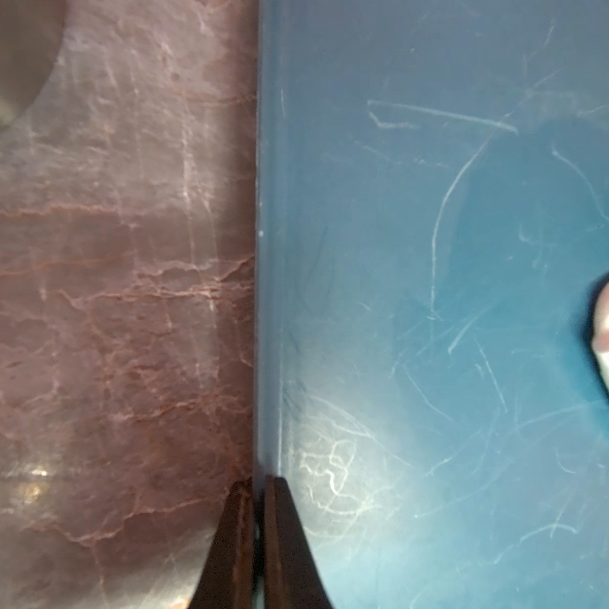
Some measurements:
Query: Please estimate how far the blue tray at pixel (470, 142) lies ahead of the gripper tips along its pointing axis. In millimeters, please. Just the number.
Result: 50
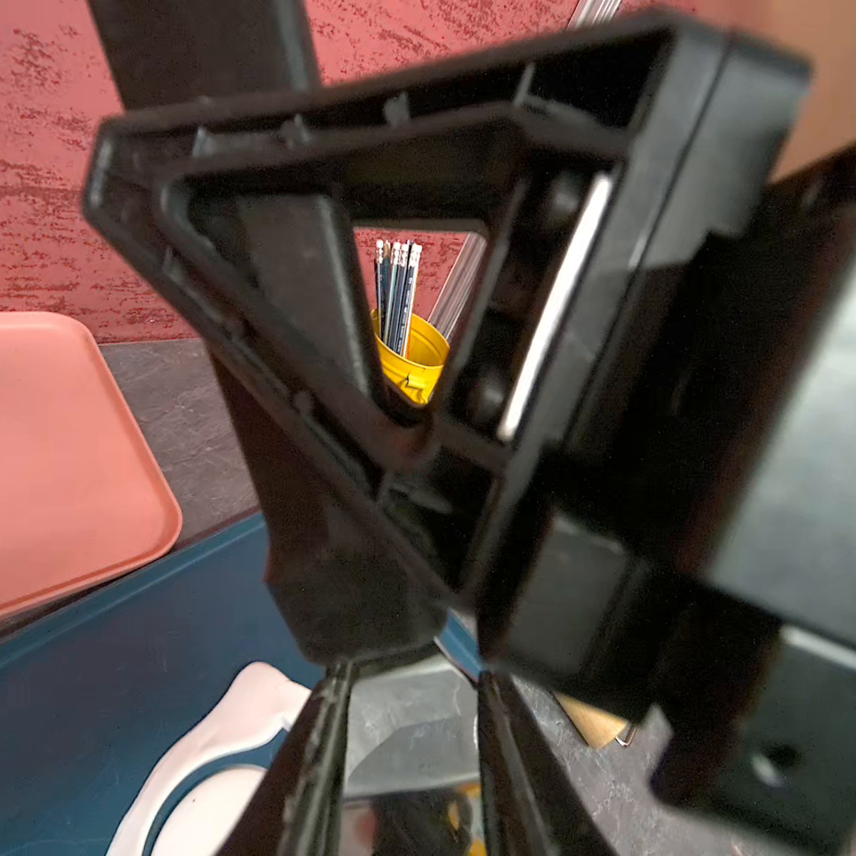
Query: Please estimate how far the blue tray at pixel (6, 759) lies ahead of the gripper tips along its pointing axis. In millimeters, please. Just the number.
Result: 79
